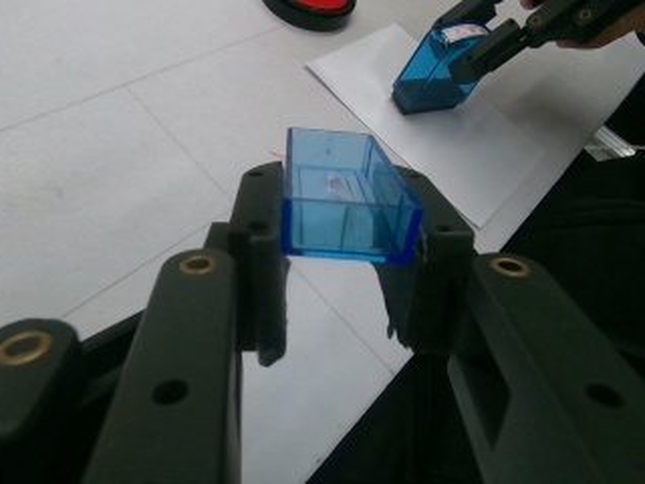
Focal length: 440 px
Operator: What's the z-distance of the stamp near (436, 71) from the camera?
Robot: 26.3cm
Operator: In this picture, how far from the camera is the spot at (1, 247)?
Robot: 16.7cm
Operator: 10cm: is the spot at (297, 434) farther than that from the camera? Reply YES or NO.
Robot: YES
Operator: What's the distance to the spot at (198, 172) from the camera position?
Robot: 21.5cm
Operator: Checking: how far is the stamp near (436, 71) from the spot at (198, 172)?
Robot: 15.3cm
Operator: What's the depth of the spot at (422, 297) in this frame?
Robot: 9.2cm
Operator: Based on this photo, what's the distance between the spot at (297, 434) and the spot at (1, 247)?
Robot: 13.9cm
